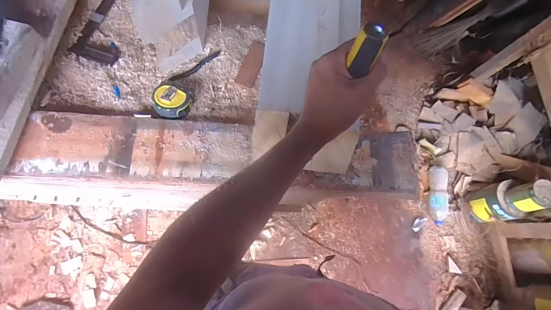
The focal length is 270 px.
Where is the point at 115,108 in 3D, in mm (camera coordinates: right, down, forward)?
(-305, -88, 503)

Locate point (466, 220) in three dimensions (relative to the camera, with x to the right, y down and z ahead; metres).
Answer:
(0.946, 0.329, 1.391)

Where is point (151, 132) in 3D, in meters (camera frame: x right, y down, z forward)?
(-0.227, -0.040, 0.484)

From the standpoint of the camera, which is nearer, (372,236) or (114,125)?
(114,125)

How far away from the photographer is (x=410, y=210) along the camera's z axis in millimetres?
1374

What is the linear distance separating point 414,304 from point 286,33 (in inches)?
52.05

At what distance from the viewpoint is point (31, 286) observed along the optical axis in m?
1.084

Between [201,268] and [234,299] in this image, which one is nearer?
[201,268]

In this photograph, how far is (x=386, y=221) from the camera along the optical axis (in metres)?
1.349

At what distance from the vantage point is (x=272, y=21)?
49.6cm

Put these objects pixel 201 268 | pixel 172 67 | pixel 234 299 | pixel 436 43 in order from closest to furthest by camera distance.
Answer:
1. pixel 201 268
2. pixel 234 299
3. pixel 172 67
4. pixel 436 43

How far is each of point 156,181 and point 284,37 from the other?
1.117 feet

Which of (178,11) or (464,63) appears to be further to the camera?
(464,63)

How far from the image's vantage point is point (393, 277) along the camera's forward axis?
127.4cm

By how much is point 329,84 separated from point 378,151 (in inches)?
10.74

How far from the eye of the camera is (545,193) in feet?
3.665

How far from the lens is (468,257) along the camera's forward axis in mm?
1357

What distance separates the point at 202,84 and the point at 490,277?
1.566 meters

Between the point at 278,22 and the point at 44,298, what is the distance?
1.396 m

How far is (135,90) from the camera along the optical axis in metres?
0.525

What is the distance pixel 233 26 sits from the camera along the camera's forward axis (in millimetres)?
613

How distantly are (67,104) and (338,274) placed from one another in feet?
3.867

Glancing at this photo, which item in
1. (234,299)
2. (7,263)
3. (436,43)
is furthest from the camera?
(436,43)
